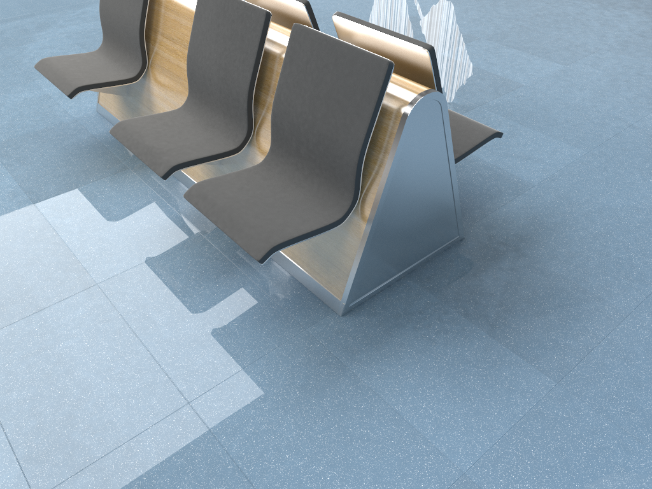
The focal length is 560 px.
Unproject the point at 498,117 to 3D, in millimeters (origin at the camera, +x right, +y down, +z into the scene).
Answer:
(1039, -764, 3394)

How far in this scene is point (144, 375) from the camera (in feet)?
6.34

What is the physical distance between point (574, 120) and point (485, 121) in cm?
53

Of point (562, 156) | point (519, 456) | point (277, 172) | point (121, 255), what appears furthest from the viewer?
point (562, 156)

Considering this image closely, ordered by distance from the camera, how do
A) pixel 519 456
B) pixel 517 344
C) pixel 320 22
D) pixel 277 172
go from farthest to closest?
pixel 320 22, pixel 277 172, pixel 517 344, pixel 519 456

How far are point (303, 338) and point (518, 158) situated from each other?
169 centimetres

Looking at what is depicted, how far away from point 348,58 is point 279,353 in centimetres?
104

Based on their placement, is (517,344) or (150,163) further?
(150,163)

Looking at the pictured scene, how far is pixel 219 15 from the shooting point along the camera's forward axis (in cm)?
234

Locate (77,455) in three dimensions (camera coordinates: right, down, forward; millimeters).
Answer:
(-748, 637, 1703)

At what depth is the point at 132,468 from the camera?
1669 mm

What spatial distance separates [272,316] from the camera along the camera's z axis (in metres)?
2.14

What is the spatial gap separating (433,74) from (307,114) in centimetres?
46

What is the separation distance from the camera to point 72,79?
2844mm

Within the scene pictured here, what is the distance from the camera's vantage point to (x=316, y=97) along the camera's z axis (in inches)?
78.3

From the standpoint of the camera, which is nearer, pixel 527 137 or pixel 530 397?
pixel 530 397

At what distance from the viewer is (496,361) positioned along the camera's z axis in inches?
77.6

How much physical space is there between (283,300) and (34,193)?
147cm

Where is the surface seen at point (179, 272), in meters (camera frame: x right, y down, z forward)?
(-0.60, 0.12, 2.33)

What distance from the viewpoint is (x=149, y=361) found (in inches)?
77.8

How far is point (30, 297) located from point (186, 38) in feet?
4.44

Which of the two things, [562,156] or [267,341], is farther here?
[562,156]

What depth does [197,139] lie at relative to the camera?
2.40 meters
